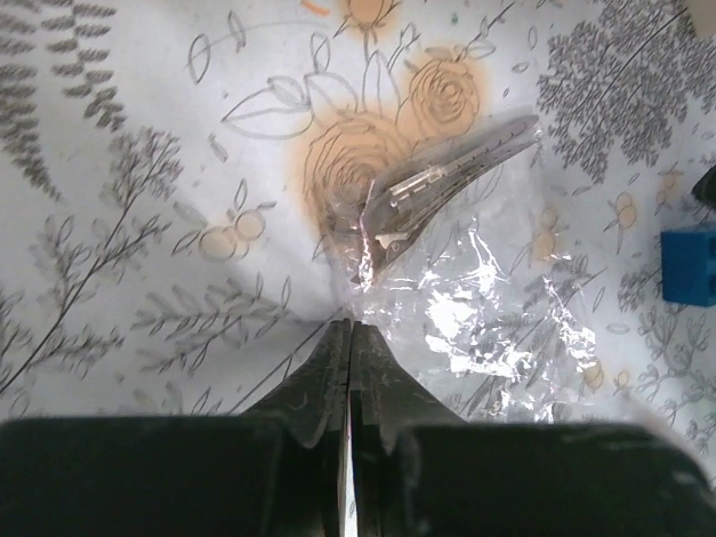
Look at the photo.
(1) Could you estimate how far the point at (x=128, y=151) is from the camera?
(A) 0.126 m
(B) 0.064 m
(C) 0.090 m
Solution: A
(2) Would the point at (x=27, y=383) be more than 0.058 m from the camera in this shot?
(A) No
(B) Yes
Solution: B
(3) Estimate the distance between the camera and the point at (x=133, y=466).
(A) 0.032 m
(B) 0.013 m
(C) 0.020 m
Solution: A
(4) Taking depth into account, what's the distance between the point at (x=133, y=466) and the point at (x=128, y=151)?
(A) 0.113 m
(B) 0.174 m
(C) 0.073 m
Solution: A
